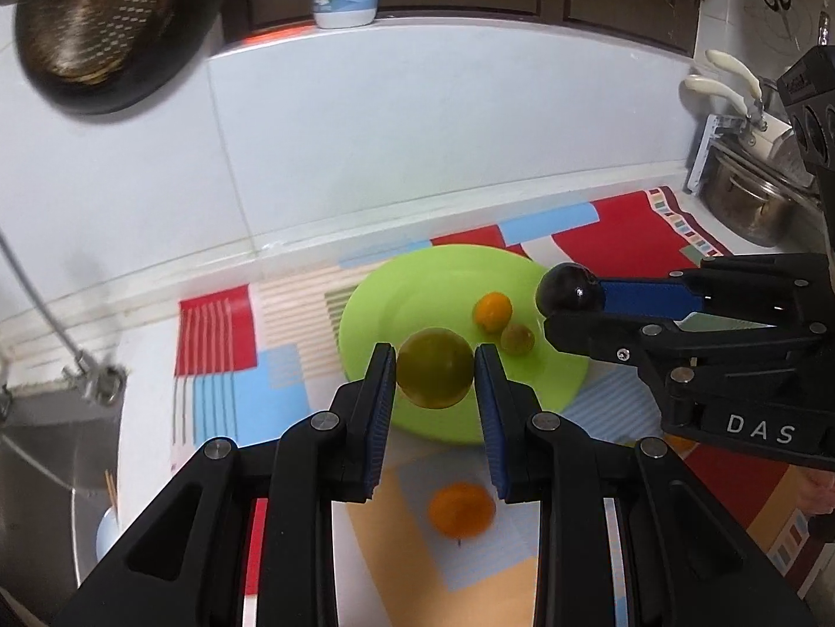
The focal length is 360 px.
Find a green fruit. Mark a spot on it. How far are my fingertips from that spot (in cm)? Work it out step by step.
Where the fingertips would meet: at (433, 355), depth ≈ 13.1 cm
Green fruit: at (434, 367), depth ≈ 11.3 cm
Ahead = object depth - fingertip depth = 11.3 - 13.1 = -1.8 cm
Right of the fingertips ≈ 0.0 cm
Down from the fingertips ≈ -0.1 cm
Distance = √(ahead² + right² + down²) = √((-1.8)² + 0.0² + (-0.1)²) = 1.8 cm
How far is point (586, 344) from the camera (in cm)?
12.1
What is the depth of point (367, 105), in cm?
30.3
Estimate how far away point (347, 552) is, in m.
0.173
